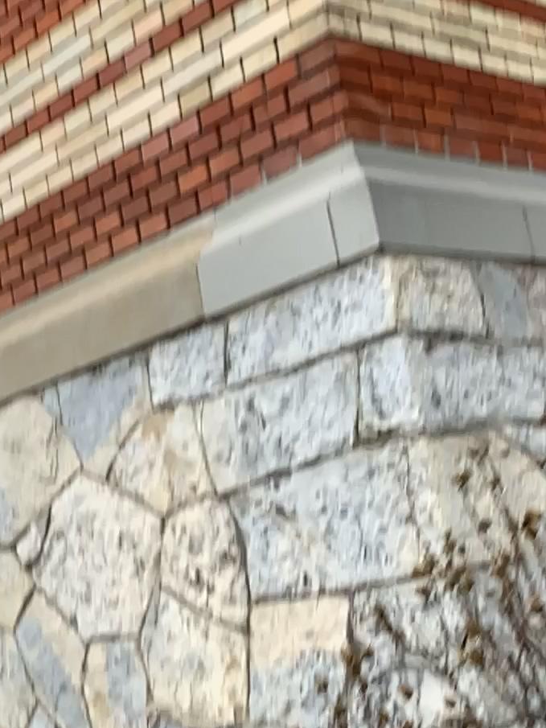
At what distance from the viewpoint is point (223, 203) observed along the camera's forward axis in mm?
3359

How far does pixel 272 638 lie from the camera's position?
3139 mm

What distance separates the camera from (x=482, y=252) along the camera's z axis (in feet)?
10.3

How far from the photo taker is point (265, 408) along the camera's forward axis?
313cm

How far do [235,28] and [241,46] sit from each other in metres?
0.06

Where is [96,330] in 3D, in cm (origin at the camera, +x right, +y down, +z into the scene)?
(-49, -9, 359)

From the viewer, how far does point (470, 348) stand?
298 cm

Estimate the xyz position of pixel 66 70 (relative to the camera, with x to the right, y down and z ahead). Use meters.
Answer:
(-0.63, -0.89, 3.85)

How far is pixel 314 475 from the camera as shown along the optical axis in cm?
303

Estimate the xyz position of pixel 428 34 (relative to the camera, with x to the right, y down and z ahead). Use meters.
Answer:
(0.42, -0.89, 3.42)

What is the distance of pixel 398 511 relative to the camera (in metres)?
2.89

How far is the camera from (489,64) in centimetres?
358

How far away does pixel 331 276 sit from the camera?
299cm
